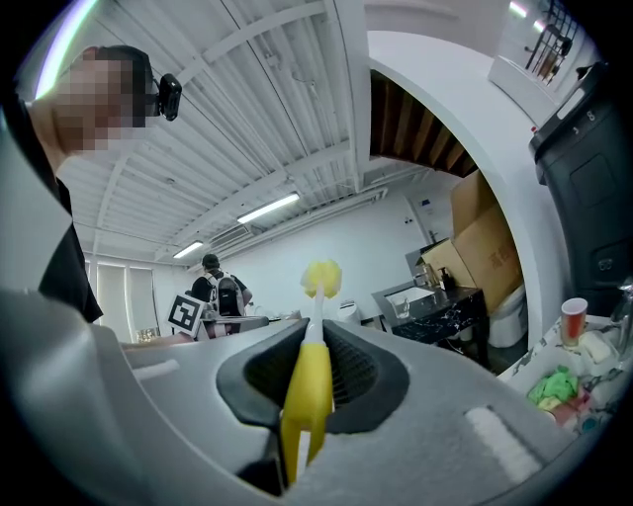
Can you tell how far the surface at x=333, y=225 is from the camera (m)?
About 3.375 metres from the camera.
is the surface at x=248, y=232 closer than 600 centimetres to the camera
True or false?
True
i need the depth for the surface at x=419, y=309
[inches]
Roughly 25.0 inches.
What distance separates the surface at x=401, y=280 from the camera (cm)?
Around 283.6 centimetres.
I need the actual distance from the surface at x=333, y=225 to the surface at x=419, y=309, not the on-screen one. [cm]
~286.4 centimetres
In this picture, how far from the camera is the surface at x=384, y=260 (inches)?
Roughly 117.7 inches from the viewpoint.
